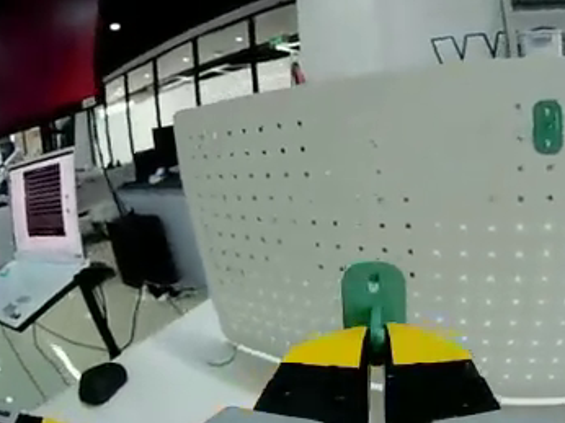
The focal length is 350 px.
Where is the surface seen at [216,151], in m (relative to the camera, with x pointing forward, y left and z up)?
(0.424, 0.085, 0.072)

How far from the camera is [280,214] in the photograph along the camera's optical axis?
1.282 feet

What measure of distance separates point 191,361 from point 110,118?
6.295m

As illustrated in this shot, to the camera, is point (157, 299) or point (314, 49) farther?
point (314, 49)

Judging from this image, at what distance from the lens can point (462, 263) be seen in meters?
0.282

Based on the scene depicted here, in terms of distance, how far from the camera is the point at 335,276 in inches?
14.64

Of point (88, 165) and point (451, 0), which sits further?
point (88, 165)

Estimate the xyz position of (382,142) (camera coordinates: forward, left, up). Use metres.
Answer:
(0.293, -0.088, 0.061)

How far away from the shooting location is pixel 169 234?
2507 mm

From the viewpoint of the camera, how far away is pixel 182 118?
450mm

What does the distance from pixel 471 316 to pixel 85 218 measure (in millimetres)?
4929

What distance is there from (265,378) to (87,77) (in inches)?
21.82

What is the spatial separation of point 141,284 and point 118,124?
3.978 m

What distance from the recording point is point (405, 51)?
2.370 m

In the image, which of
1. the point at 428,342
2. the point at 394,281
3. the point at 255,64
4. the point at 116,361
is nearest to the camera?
the point at 428,342

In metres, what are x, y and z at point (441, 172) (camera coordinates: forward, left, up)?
(0.268, -0.134, 0.032)

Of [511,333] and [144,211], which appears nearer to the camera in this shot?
[511,333]

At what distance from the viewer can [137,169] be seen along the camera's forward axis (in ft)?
9.118

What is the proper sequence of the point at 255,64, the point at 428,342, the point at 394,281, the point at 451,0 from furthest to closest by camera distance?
1. the point at 255,64
2. the point at 451,0
3. the point at 394,281
4. the point at 428,342

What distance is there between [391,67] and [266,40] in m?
1.821

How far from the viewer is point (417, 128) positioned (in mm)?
269

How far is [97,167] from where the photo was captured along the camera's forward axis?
5322 millimetres

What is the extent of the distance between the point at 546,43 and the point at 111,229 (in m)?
3.373
